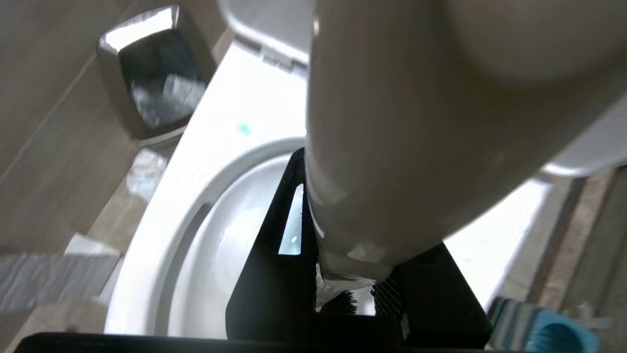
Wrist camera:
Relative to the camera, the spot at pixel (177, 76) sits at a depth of 26 inches.
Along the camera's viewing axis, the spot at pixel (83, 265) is 27 inches out.
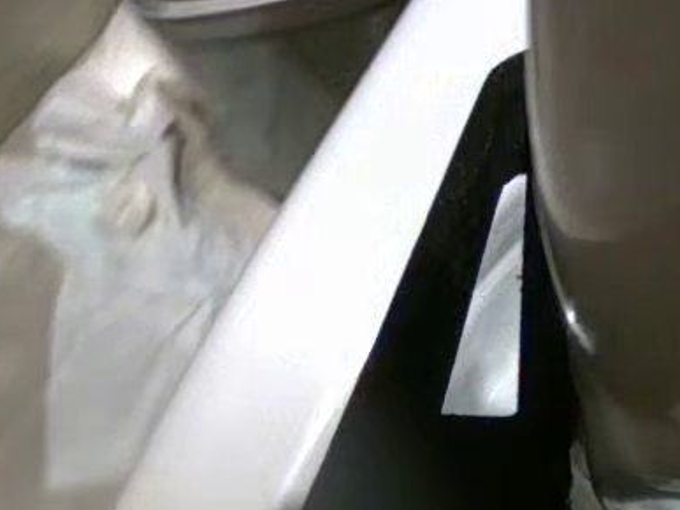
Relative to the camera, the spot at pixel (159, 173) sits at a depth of 28 inches.
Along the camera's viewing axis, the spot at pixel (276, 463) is 11 inches out.
